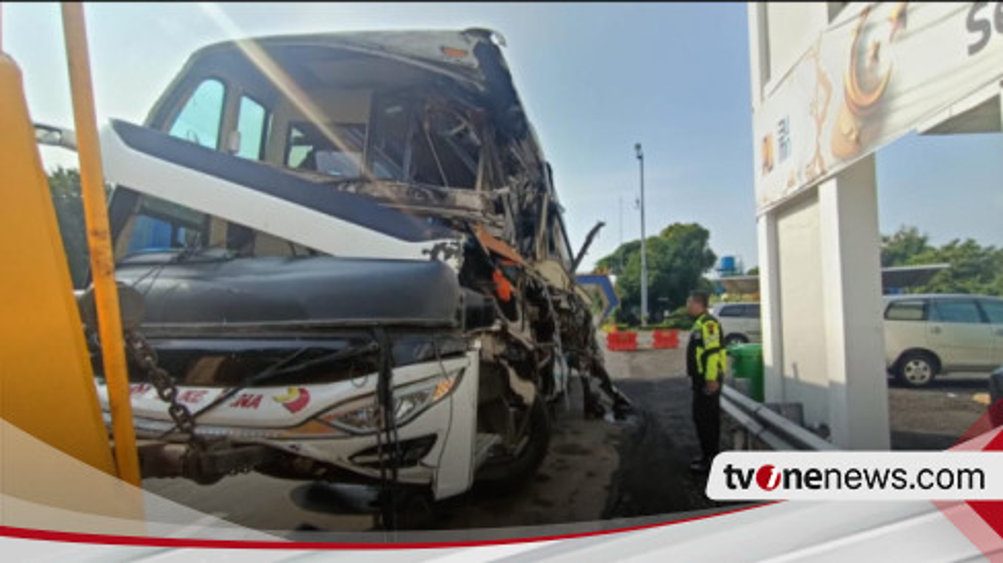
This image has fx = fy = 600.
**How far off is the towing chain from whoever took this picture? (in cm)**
426 cm

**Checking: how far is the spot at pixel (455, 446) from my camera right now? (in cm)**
525 cm

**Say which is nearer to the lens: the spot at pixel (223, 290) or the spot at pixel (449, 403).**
The spot at pixel (223, 290)

